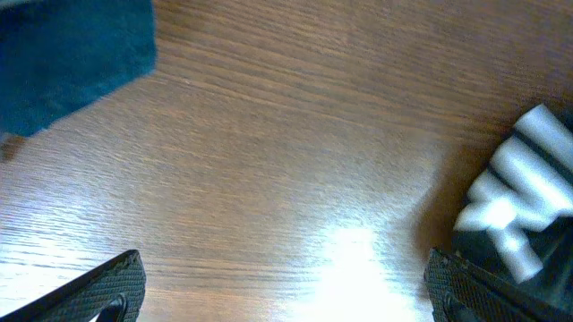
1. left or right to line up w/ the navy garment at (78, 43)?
left
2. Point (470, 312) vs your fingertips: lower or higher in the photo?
lower
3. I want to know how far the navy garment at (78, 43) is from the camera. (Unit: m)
0.121
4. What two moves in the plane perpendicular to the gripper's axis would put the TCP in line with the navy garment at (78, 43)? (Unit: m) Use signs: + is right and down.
-0.088, -0.064
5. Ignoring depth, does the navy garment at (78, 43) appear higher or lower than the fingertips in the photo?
higher
